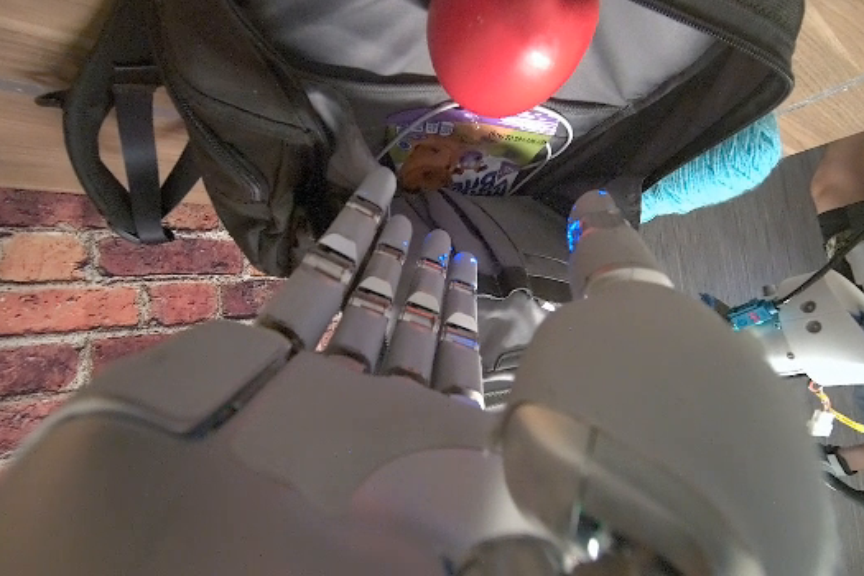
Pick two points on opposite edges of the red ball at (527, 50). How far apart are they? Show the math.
Real span: about 7.5 cm
Endpoints: (430, 50), (585, 50)
Apparent span = 585 - 430 = 155 px
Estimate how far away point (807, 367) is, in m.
0.36
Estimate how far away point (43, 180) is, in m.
0.47
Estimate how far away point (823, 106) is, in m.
0.46
